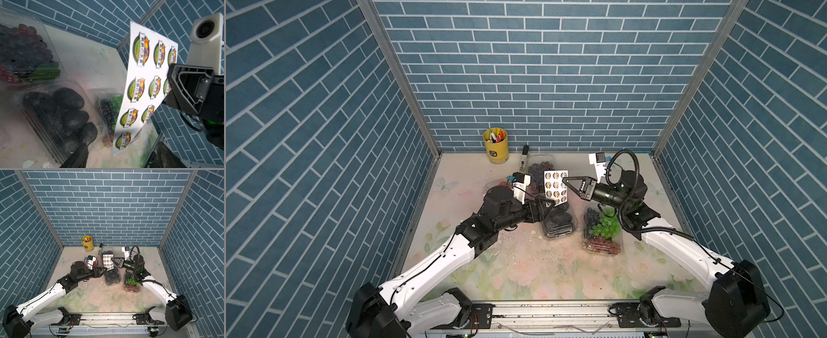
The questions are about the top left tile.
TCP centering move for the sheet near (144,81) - 21 mm to the right, 55 mm up
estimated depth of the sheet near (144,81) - 85 mm
